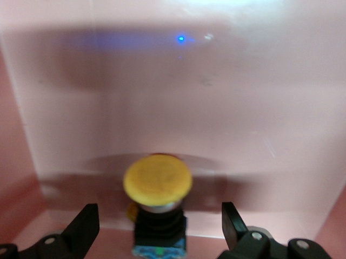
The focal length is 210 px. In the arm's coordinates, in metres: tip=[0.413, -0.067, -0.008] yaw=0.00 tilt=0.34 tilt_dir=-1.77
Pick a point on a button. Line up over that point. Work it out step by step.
Button: at (157, 208)
Going straight down, the gripper lands at: (160, 206)
Gap right in the image ≈ 0.004 m
Gap up in the image ≈ 0.031 m
Image right, in the arm's axes = (cos(yaw), sin(yaw)) = (cos(0.00), sin(0.00)) = (1.000, 0.000)
Image up, in the arm's axes = (-sin(yaw), cos(yaw)) = (0.000, 1.000)
Move = gap right · image right + gap up · image up = 0.004 · (1.000, 0.000) + 0.031 · (0.000, 1.000) = (0.004, 0.031) m
New position = tip + move = (0.413, -0.067) + (0.004, 0.031) = (0.417, -0.036) m
Length of the move = √(0.004² + 0.031²) = 0.031 m
Lined up already (within 0.02 m)? 0.031 ≥ 0.02, so no
